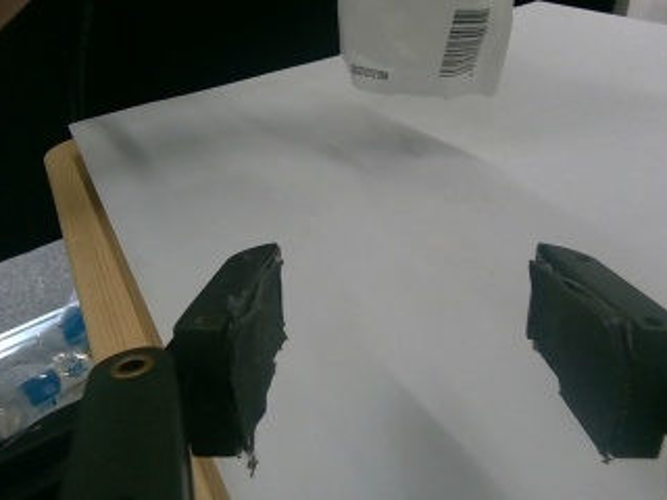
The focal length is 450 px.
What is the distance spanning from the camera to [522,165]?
0.24 metres

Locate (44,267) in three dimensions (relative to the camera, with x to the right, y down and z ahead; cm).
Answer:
(-79.0, 4.9, 130.5)

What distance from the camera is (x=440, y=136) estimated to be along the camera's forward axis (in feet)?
0.91

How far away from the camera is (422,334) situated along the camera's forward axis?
0.17m

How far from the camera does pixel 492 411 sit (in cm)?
14.1

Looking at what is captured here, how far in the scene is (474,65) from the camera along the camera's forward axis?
251mm

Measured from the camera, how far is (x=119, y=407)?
0.06m

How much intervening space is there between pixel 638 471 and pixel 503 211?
0.12 metres

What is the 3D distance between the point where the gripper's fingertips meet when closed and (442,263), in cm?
8.7

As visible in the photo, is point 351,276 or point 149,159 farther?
point 149,159

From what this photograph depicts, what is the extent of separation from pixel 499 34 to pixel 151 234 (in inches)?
8.36

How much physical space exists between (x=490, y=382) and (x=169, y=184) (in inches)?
8.03

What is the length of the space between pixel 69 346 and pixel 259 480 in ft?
3.47

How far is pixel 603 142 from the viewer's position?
253 millimetres

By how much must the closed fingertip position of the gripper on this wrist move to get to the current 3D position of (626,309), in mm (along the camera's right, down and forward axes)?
(29, 3, -42)

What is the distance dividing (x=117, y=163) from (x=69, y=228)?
0.160ft

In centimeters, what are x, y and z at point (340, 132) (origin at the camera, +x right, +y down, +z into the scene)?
(0.5, -7.6, 29.1)

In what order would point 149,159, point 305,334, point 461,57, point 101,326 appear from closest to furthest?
1. point 305,334
2. point 101,326
3. point 461,57
4. point 149,159

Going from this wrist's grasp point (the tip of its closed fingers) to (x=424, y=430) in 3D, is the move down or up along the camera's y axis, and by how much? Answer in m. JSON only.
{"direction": "down", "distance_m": 0.050}

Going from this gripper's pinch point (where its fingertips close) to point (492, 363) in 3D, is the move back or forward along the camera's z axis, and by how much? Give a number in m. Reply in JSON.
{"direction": "forward", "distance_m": 0.042}

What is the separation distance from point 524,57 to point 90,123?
0.34 metres

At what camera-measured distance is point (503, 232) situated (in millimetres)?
204

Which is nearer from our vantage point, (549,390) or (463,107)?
(549,390)

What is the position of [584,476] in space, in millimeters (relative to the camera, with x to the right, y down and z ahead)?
(71, 64, 123)

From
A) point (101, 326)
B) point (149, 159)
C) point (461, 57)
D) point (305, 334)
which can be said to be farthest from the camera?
point (149, 159)

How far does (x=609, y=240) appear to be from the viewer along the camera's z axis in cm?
19.2
